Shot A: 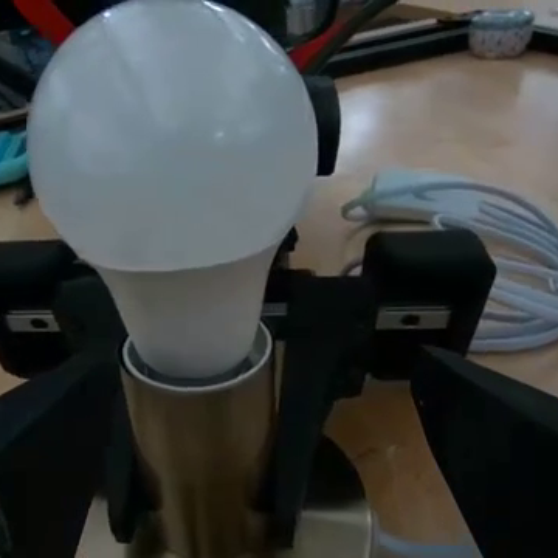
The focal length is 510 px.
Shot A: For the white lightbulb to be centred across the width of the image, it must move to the right.
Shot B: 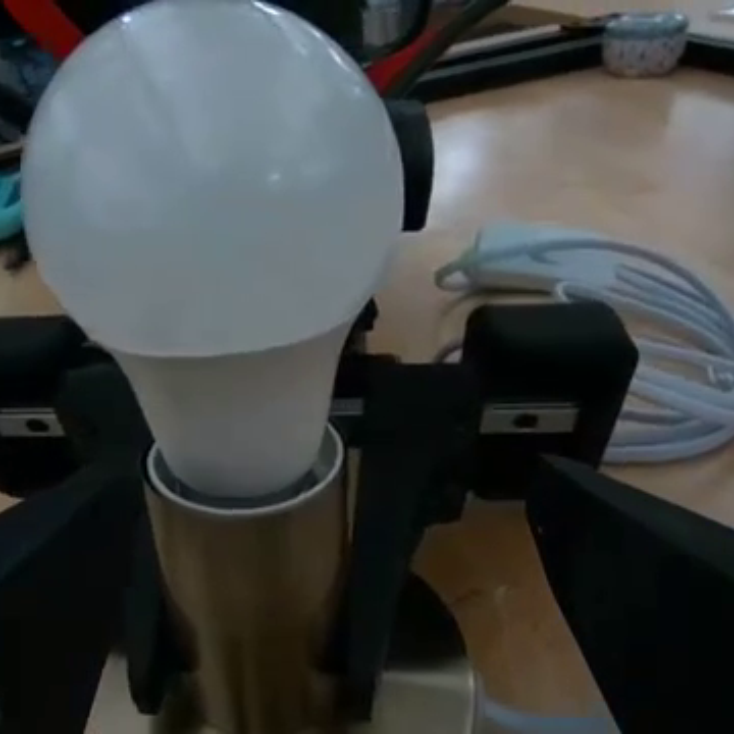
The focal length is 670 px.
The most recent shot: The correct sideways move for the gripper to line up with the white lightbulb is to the left.
